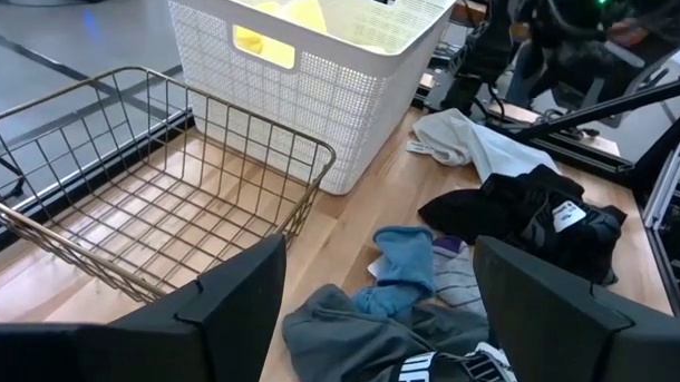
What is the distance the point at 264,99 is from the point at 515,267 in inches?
16.11

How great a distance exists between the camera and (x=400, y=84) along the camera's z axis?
0.468 metres

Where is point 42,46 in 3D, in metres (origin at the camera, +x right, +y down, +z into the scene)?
(-2.036, -0.993, 2.502)

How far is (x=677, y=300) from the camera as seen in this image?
0.483 meters

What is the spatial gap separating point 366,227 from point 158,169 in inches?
11.52

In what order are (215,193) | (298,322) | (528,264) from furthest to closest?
(215,193) > (298,322) > (528,264)

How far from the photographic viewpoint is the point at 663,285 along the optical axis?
50.1cm

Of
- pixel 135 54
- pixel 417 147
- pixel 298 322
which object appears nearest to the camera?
pixel 298 322

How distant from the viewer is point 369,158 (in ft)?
1.811

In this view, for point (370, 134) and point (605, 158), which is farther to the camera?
point (605, 158)

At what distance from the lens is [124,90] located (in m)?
2.241

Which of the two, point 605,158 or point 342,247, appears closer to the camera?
point 342,247

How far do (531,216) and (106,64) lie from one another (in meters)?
2.870

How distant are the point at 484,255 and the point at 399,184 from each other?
18.55 inches

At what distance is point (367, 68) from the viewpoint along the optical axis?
0.363 m

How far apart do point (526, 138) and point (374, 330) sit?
1.857 feet

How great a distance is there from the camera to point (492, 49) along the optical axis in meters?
0.620

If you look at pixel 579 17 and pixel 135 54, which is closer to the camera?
pixel 579 17

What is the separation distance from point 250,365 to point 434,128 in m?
0.618

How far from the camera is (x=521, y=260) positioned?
0.273 feet

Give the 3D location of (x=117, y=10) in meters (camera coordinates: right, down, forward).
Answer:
(-1.900, -1.543, 3.109)

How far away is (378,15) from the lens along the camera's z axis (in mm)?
682

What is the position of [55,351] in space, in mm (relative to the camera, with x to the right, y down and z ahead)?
(-27, 15, 34)
